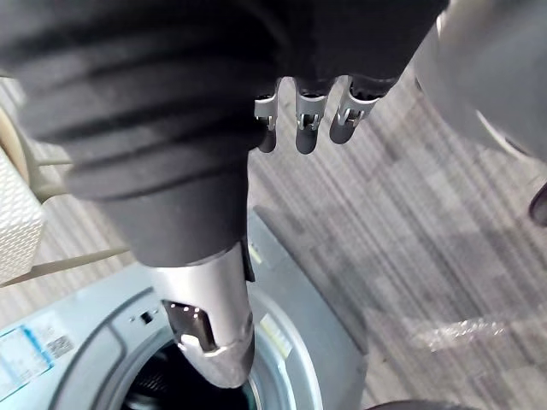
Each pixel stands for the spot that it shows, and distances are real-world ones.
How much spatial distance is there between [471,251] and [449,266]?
0.054 meters

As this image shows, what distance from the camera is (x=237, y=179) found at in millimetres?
61

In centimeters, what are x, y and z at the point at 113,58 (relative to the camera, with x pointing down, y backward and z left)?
(-2.4, -4.0, 2.4)

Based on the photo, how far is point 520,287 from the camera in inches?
20.95

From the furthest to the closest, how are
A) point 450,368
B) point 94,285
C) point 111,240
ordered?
point 111,240, point 450,368, point 94,285

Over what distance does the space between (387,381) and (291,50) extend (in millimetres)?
934

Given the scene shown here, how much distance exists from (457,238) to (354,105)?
0.576 meters

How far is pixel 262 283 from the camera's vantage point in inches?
23.61

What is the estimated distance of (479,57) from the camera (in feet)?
0.595

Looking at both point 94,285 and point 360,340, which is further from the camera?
point 360,340

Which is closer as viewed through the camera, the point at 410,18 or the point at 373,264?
the point at 410,18

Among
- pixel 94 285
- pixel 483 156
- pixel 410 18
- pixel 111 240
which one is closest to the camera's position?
pixel 410 18

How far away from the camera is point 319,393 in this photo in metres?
0.541

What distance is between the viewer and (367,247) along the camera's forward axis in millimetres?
656

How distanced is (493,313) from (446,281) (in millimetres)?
116

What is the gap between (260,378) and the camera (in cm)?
50.8

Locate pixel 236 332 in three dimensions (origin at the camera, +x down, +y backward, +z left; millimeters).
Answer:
(33, -73, 8)

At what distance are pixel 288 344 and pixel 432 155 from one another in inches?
19.68

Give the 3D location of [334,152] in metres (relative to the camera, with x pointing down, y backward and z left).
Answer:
(-0.147, -0.619, -0.163)

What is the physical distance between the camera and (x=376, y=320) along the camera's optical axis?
708 mm

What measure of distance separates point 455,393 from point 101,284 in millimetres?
872

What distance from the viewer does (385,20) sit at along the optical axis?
0.199 ft

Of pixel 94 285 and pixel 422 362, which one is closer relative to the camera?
pixel 94 285
